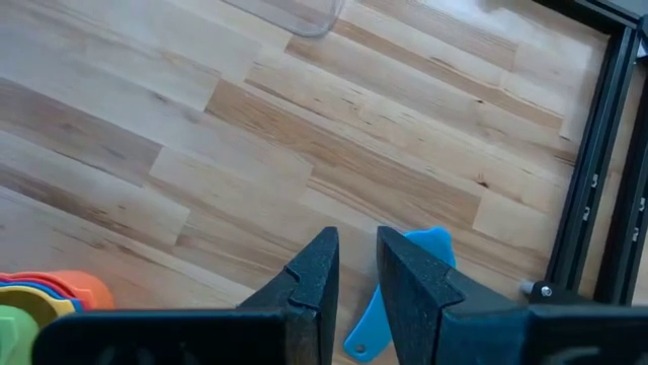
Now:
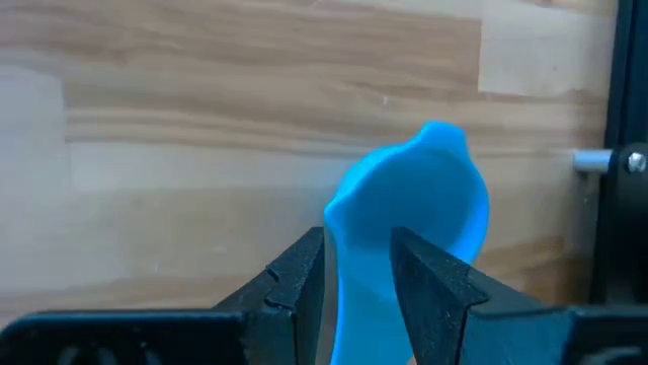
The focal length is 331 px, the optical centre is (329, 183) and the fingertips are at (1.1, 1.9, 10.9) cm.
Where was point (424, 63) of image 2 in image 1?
[448, 206]
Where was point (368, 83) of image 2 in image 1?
[419, 205]
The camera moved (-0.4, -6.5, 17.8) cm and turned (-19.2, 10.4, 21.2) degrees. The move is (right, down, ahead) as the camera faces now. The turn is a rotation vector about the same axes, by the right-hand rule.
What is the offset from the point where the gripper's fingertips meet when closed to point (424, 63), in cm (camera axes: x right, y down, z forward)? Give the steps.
Same point in image 1: (448, 206)
Lens distortion: small
Without the rotation = (448, 206) rotated by (19.2, -10.4, -21.2) degrees = (368, 62)
Disparity in x = 368 − 424 = -56 px
Pixels from centre = 368 − 329 = 39 px
Depth = (focal length × move right − pixels from centre × move ahead) / disparity = (331 × (-0.4) − 39 × 17.8) / (-56) = (-132.4 − 694.2) / (-56) = -826.6 / (-56) = 14.8 cm
Right of the camera = (x − centre x) × depth / focal length = (424 − 329) × 14.8 / 331 = 4.2 cm
Down from the camera = (y − centre y) × depth / focal length = (63 − 183) × 14.8 / 331 = -5.4 cm
Offset = (right, down, depth) − fingertips = (4.2, -5.4, 14.8) − (1.1, 1.9, 10.9) = (3.1, -7.3, 3.9) cm
If I closed now, would that point be between the fingertips? no
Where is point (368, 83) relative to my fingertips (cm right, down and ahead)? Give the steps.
Same point in image 1: (419, 205)
Lens distortion: small
Without the rotation = (419, 205) rotated by (19.2, -10.4, -21.2) degrees = (342, 71)
Disparity in x = 342 − 368 = -26 px
Pixels from centre = 342 − 329 = 13 px
Depth = (focal length × move right − pixels from centre × move ahead) / disparity = (331 × (-0.4) − 13 × 17.8) / (-26) = (-132.4 − 231.4) / (-26) = -363.8 / (-26) = 14.0 cm
Right of the camera = (x − centre x) × depth / focal length = (368 − 329) × 14.0 / 331 = 1.6 cm
Down from the camera = (y − centre y) × depth / focal length = (83 − 183) × 14.0 / 331 = -4.2 cm
Offset = (right, down, depth) − fingertips = (1.6, -4.2, 14.0) − (1.1, 1.9, 10.9) = (0.5, -6.1, 3.1) cm
If I closed now, would that point be between the fingertips? no
